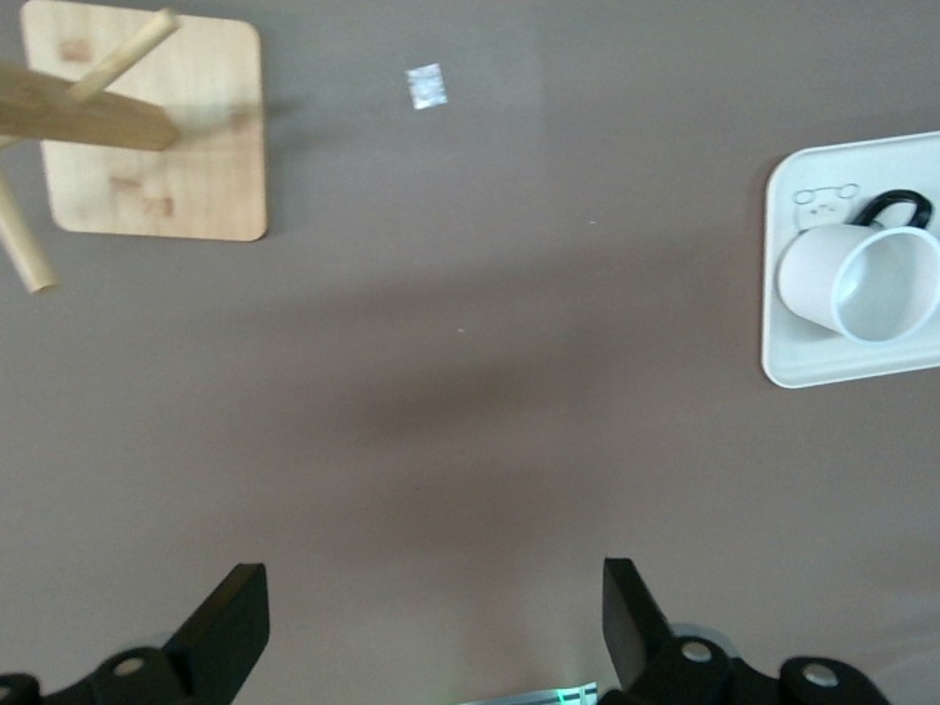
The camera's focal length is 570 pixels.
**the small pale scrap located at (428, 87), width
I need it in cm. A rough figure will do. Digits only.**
3

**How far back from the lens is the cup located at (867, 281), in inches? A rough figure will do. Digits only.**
20

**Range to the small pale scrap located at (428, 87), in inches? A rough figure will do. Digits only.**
17

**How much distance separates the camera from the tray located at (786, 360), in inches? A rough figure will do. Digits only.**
21

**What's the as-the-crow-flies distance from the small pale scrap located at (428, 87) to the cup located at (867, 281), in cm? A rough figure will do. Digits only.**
43

